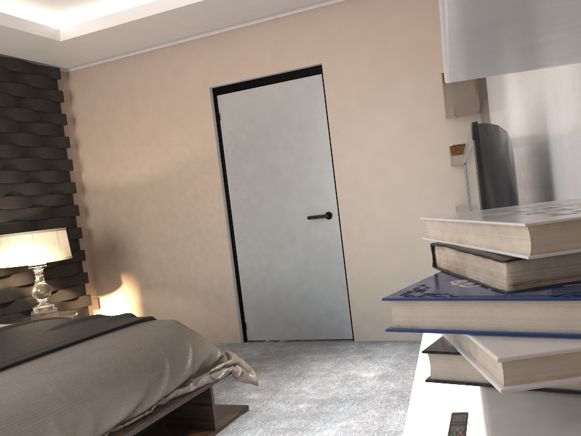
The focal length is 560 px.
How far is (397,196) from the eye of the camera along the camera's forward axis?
3.94 meters

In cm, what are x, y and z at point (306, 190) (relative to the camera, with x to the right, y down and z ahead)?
(13, -22, 431)

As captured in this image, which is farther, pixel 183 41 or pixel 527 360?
pixel 183 41

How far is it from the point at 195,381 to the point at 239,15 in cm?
267

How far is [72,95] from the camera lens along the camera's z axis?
206 inches

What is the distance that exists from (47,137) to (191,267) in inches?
64.6

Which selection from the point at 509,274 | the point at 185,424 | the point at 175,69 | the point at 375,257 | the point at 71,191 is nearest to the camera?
the point at 509,274

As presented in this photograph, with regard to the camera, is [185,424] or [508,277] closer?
[508,277]

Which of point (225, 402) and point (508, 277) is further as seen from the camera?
point (225, 402)

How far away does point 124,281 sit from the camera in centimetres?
513

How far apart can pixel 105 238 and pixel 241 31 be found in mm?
2217

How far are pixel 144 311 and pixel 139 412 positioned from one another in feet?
8.97

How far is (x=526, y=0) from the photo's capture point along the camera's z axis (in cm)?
40

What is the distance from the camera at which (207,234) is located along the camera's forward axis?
4.69 metres

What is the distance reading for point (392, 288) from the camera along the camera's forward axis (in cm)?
401

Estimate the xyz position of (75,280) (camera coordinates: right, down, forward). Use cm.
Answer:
(-185, 54, 500)

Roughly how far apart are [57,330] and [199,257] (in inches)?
82.7

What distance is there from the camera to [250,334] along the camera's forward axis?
4644 mm

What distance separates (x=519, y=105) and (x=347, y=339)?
3.13 m

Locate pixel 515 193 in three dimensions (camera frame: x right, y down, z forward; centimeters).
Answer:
(44, -5, 106)

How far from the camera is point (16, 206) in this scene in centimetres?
453

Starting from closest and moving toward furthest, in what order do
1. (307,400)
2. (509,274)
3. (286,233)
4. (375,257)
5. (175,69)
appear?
(509,274), (307,400), (375,257), (286,233), (175,69)

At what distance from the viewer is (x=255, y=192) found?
452 centimetres
